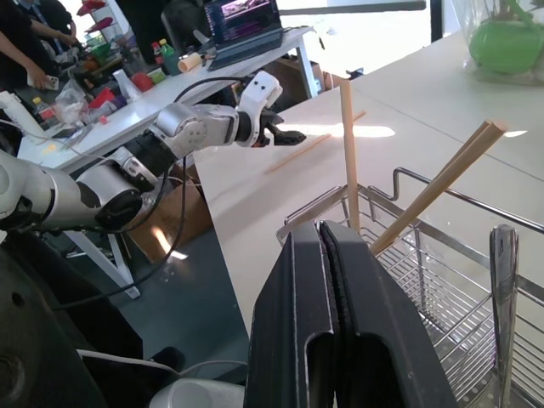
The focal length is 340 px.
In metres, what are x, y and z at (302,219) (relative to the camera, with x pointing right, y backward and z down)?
(0.026, -0.269, 0.012)

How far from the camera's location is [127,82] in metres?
1.35

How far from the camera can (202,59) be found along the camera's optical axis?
1469 mm

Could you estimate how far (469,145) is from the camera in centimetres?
16.6

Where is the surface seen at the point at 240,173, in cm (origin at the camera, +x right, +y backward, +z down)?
(-5.3, -63.0, -5.7)

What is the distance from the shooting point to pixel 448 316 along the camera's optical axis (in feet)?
1.01

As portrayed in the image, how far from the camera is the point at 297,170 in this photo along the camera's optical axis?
1.897ft

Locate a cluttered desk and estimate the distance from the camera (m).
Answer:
(169, 68), 1.449 m

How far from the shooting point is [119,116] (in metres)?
1.26

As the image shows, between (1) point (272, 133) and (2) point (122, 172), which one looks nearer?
(2) point (122, 172)

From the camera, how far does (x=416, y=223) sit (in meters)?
0.23

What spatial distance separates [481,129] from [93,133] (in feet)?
4.26

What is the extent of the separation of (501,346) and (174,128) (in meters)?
0.39

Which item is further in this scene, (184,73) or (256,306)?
(184,73)

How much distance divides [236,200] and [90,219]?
0.24 m

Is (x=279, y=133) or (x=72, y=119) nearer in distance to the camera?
(x=279, y=133)

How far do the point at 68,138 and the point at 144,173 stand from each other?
40.00 inches

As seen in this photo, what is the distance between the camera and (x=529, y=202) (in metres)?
0.38
